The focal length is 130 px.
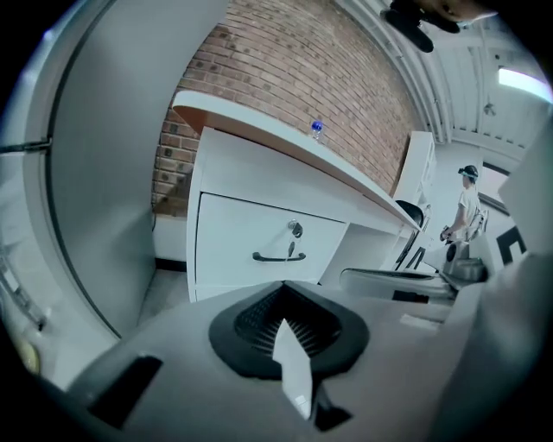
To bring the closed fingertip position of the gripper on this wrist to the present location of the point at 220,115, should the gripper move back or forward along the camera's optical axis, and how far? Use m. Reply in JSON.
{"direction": "back", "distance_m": 0.029}

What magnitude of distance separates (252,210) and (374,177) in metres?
1.336

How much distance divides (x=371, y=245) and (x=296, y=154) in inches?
28.51

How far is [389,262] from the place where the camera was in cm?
73.7

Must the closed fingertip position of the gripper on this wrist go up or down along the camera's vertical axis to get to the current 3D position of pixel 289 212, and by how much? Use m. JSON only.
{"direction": "up", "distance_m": 0.066}

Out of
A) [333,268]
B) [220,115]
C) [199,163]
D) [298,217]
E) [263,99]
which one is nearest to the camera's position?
[220,115]

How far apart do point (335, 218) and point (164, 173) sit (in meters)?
0.736

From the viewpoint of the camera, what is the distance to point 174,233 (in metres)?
0.584

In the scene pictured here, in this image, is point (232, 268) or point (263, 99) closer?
point (232, 268)

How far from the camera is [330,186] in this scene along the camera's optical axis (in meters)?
0.220

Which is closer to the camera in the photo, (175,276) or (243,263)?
(243,263)

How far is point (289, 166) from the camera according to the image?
175 mm

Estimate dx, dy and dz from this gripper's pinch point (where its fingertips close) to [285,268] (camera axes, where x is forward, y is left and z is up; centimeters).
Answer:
(15.8, -0.5, -5.1)

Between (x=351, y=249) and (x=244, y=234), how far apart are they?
75.7 cm

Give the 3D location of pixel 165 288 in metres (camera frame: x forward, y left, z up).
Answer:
(0.513, 0.606, -0.365)

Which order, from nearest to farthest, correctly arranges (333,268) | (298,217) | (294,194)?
1. (294,194)
2. (298,217)
3. (333,268)

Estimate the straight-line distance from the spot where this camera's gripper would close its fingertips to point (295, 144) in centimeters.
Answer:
12.5

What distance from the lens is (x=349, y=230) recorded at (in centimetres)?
77.2

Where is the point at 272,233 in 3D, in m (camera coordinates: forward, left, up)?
(0.216, 0.012, -0.022)

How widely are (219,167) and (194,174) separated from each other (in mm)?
32

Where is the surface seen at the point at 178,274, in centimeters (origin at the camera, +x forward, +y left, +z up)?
(63.7, 60.9, -32.5)

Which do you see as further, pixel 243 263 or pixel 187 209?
pixel 187 209

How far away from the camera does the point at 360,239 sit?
69.7 centimetres

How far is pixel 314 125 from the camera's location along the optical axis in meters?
0.417

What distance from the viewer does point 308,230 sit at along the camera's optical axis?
9.61 inches

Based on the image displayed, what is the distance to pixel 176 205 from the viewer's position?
565 mm

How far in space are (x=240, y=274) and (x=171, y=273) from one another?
0.725m
